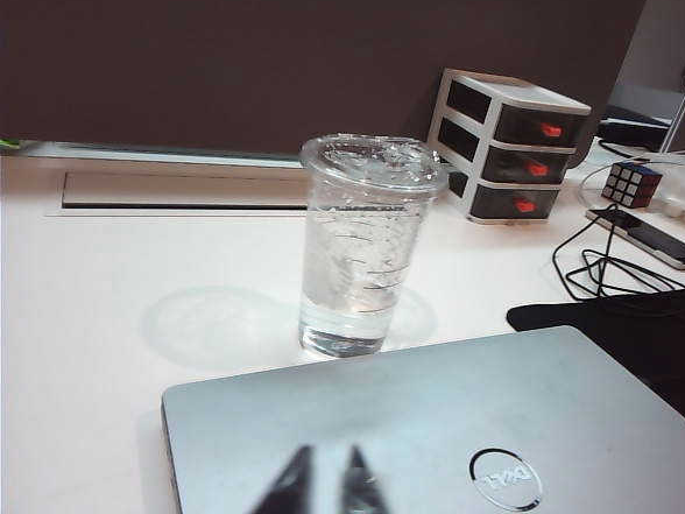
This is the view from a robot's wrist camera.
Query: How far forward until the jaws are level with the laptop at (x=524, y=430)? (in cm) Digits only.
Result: 16.9
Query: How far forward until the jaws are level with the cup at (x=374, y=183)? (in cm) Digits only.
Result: 22.4
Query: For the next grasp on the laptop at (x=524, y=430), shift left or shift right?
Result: right
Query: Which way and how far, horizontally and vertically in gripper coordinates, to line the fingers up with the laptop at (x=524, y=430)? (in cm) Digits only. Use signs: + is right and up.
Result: (9.5, -17.3)
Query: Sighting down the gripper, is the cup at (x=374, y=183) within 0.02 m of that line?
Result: Nope
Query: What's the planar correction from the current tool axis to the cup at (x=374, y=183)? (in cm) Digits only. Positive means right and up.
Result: (0.2, -3.4)
